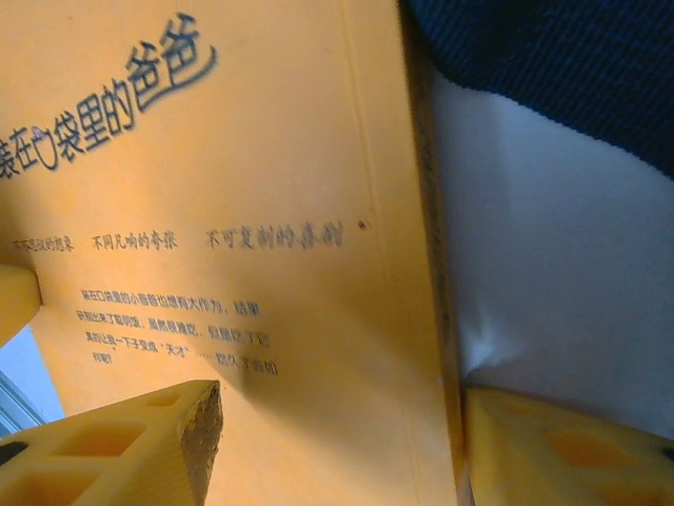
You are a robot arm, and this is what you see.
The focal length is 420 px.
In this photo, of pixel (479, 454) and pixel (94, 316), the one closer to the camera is pixel (479, 454).
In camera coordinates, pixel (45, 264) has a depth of 13.1 centimeters.
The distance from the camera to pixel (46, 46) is 9.6 centimeters.
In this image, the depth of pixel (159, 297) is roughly 11.0 centimeters.
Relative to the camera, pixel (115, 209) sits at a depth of 10.5 centimeters.
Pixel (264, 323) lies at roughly 9.4 centimeters from the camera.
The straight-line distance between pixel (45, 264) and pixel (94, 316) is 2.4 centimeters.
